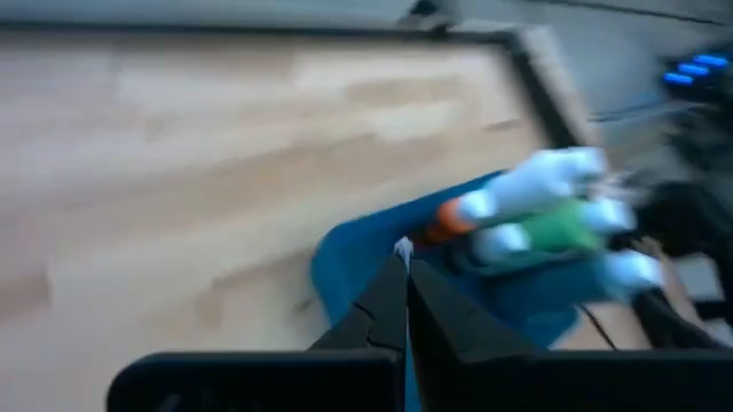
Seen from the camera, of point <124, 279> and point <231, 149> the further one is point <231, 149>.
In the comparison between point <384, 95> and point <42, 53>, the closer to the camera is point <42, 53>.
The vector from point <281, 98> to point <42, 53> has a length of 8 inches.
